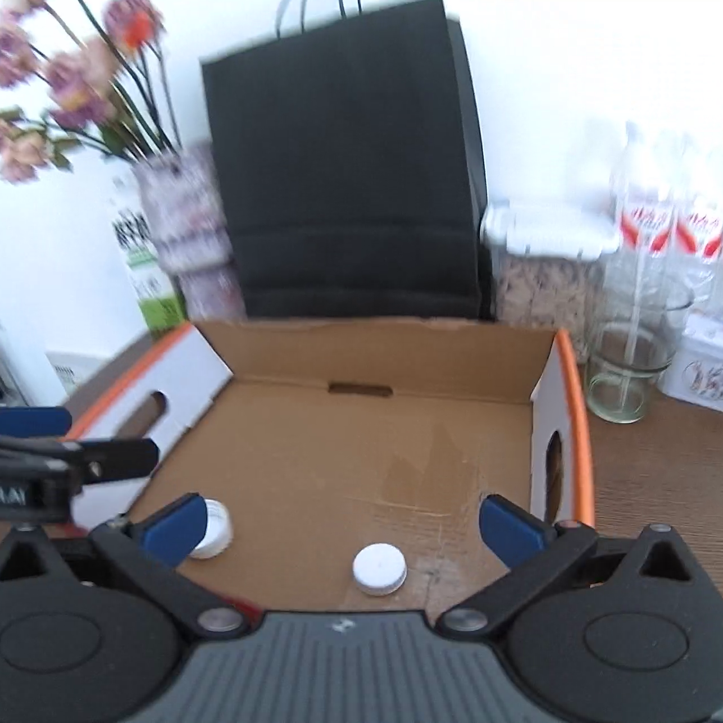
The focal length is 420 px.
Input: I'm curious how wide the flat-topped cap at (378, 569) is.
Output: The flat-topped cap at (378, 569): about 3.1 cm.
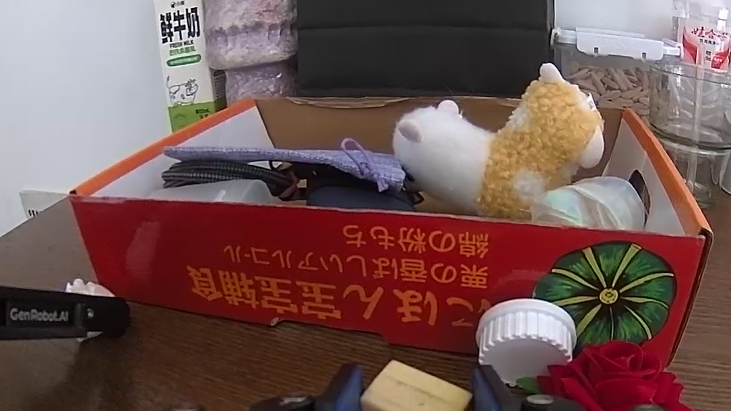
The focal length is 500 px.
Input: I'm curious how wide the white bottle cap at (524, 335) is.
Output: The white bottle cap at (524, 335): about 3.9 cm.
